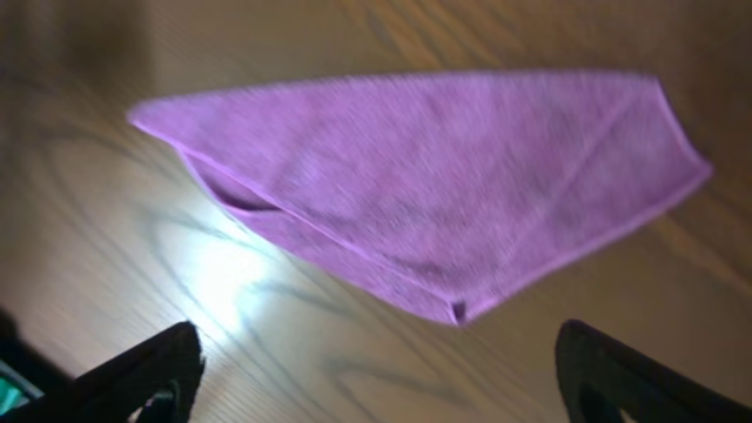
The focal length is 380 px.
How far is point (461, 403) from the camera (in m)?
0.296
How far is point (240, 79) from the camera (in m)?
0.286
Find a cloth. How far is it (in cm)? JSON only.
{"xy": [440, 182], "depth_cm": 27.9}
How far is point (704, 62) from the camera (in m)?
0.253
